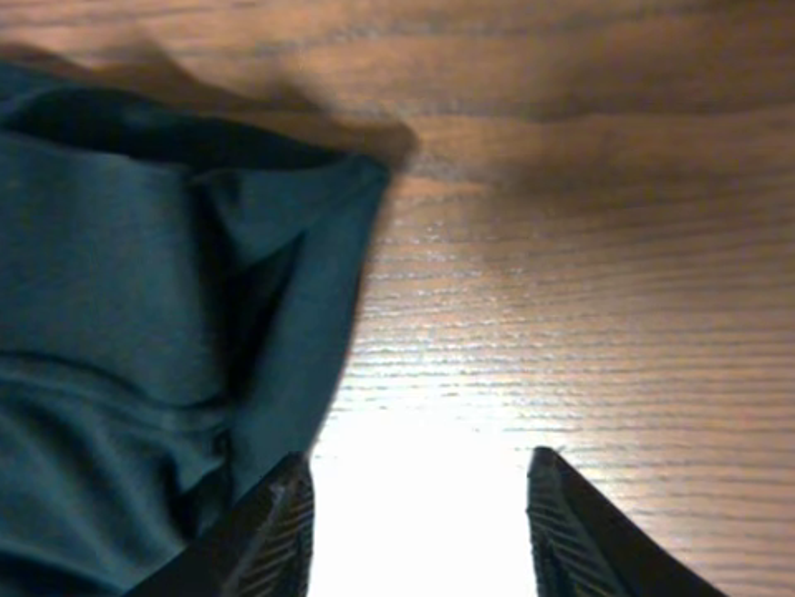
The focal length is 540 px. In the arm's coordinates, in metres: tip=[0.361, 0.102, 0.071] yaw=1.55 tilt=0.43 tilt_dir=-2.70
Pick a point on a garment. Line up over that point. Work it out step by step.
Garment: at (131, 237)
Going straight down, the gripper lands at: (467, 393)
Offset right in the image ≈ -0.101 m
Offset up in the image ≈ 0.050 m
Image right, in the arm's axes = (cos(yaw), sin(yaw)) = (cos(1.55), sin(1.55)) = (0.021, 1.000)
Image up, in the arm's axes = (-sin(yaw), cos(yaw)) = (-1.000, 0.021)
Move = offset right × image right + offset up × image up = -0.101 × (0.021, 1.000) + 0.050 × (-1.000, 0.021) = (-0.052, -0.100) m
New position = tip + move = (0.361, 0.102) + (-0.052, -0.100) = (0.309, 0.002) m
Distance to move = √((-0.052)² + (-0.100)²) = 0.113 m
Lined up before the move (within 0.02 m)? 0.113 ≥ 0.02, so no
